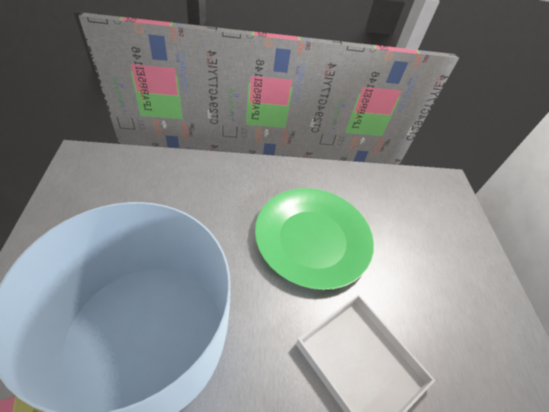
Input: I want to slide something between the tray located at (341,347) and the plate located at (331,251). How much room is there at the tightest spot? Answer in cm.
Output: 2.3 cm
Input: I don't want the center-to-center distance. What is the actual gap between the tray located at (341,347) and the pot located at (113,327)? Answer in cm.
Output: 11.2 cm
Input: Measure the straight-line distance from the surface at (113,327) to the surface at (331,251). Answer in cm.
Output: 39.1 cm
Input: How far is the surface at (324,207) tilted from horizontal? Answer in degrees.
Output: 20°
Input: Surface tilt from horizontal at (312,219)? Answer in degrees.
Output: 0°
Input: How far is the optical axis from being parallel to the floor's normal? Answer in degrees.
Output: 39°
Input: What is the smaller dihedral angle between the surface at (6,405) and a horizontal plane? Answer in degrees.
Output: 0°
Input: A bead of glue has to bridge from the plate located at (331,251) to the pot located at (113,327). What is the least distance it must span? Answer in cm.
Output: 10.5 cm
